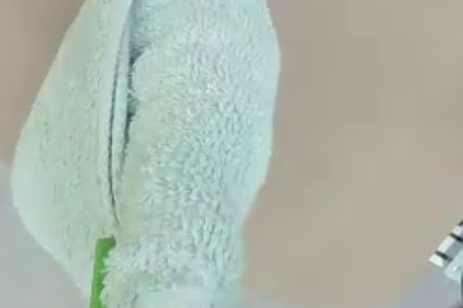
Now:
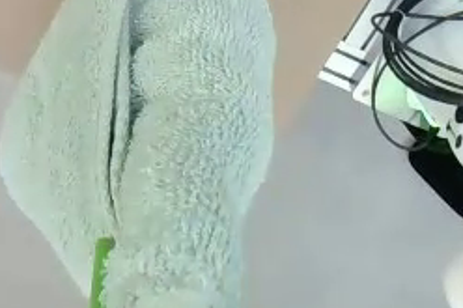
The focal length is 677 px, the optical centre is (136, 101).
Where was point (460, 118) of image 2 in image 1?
out of view
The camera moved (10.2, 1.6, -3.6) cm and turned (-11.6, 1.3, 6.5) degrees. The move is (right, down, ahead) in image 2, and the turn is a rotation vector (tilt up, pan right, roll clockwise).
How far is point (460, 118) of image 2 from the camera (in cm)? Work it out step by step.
Same point in image 1: out of view, so can't triangulate
Depth ≈ 64.9 cm
